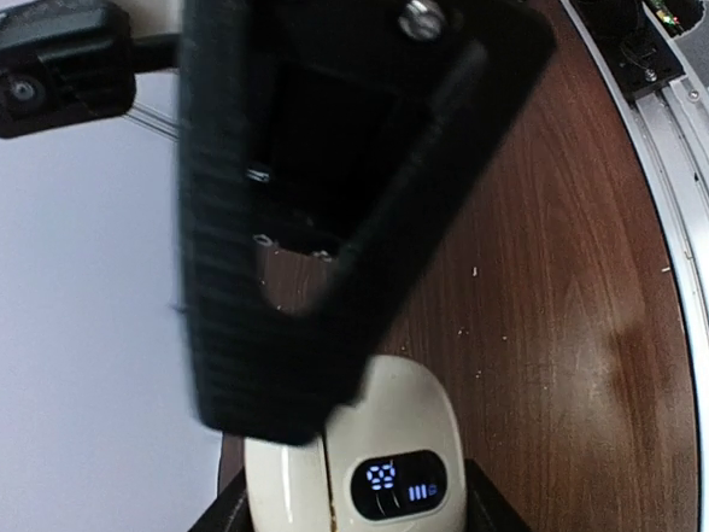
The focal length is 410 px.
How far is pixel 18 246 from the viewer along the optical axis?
0.538 meters

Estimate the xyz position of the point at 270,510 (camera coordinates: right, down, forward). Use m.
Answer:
(-0.015, 0.045, 0.064)

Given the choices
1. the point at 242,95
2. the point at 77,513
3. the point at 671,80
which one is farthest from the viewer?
the point at 77,513

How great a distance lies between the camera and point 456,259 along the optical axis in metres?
0.411

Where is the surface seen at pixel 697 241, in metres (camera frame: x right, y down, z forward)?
(0.260, -0.019, 0.232)

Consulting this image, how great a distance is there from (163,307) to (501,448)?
62.5cm

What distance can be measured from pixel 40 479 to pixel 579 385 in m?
0.747

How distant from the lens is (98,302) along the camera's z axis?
617mm

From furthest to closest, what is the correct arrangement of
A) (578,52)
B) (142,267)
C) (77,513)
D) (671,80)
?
(142,267) → (77,513) → (578,52) → (671,80)

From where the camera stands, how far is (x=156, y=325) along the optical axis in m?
0.678

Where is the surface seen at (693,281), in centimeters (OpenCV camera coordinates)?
(25.1, 1.1, 22.7)

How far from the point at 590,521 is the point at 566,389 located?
0.109 m

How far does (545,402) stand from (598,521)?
0.356 ft

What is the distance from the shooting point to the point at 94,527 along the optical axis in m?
0.482

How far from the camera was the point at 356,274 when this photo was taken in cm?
4.9

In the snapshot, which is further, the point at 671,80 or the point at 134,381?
the point at 134,381

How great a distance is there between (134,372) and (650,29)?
874mm

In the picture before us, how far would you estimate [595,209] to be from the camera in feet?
1.015

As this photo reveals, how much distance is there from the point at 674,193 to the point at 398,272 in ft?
1.084

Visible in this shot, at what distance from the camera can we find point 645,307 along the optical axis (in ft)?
0.830

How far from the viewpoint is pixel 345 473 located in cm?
6.6

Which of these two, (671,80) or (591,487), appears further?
(671,80)

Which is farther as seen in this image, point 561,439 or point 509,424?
point 509,424
